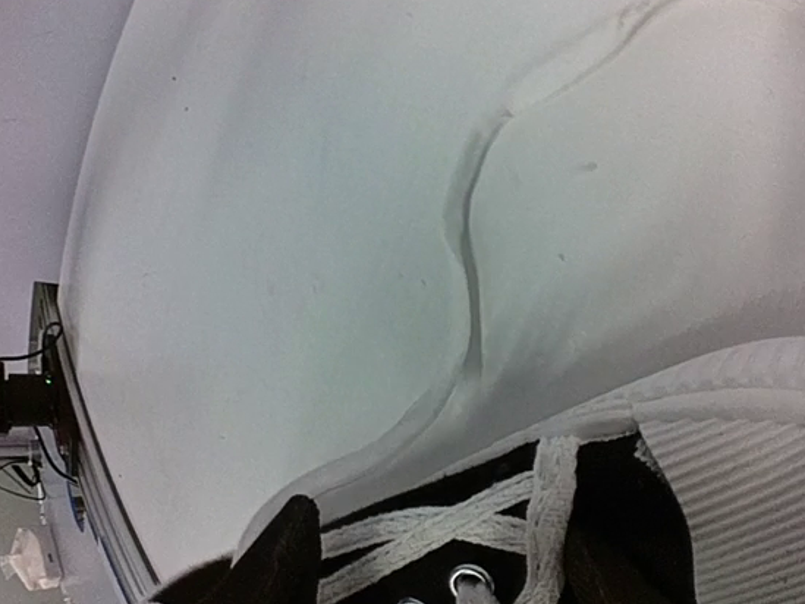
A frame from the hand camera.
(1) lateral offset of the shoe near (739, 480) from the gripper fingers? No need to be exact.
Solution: 64 millimetres right
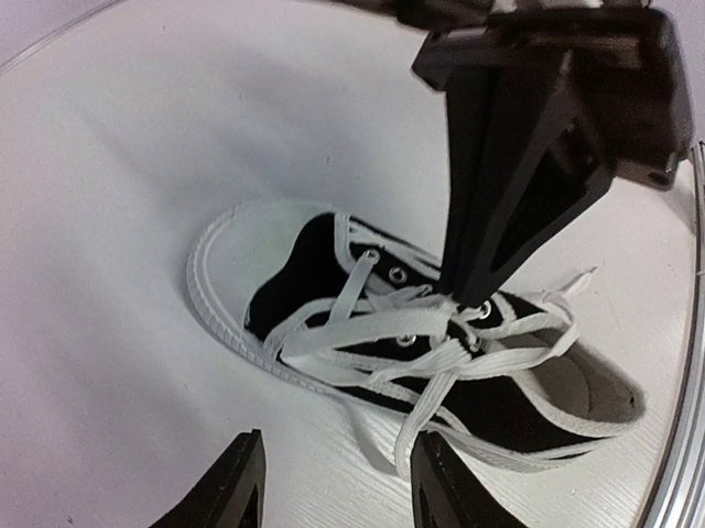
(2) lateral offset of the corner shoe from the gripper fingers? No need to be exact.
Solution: 13 millimetres left
